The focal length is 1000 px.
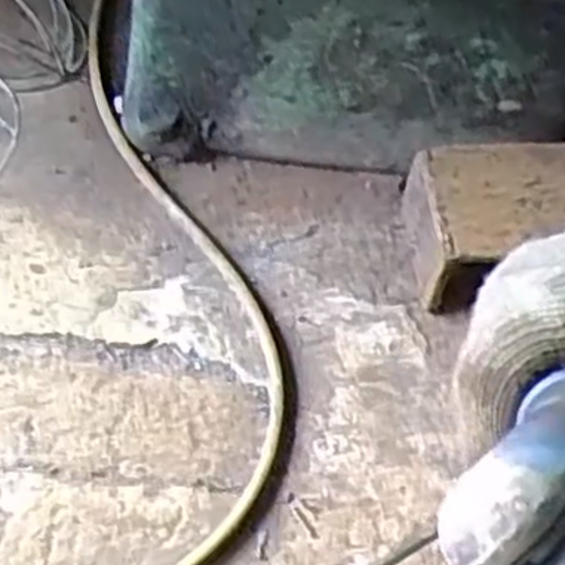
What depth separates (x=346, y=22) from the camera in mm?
1370

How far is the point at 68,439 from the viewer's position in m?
1.221

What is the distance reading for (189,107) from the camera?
1.462m

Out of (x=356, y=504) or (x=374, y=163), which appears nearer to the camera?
(x=356, y=504)

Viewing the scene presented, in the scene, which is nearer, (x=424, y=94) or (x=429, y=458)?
(x=429, y=458)

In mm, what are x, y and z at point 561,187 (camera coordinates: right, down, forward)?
(370, -126, 1365)

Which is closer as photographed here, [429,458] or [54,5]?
[429,458]

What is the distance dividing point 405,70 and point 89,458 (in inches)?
27.24

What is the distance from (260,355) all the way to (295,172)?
325 mm

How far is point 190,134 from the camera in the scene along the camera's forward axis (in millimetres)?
1486

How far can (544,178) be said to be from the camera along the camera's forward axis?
54.45 inches

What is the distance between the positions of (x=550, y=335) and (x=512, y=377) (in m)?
0.016

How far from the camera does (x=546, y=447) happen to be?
0.654 ft

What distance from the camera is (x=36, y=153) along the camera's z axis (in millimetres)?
1463

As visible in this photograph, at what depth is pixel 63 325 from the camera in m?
1.298

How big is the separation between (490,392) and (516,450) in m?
0.094

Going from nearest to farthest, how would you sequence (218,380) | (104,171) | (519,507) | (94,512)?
(519,507) < (94,512) < (218,380) < (104,171)

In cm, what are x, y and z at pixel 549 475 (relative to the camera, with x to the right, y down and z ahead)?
(4.7, 3.4, 18.0)

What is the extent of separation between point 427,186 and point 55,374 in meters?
0.549

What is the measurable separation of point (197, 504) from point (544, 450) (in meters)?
1.028

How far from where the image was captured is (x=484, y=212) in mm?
1327

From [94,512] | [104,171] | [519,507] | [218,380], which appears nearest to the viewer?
[519,507]

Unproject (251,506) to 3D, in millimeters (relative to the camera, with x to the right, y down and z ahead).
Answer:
(-37, 268, 1191)
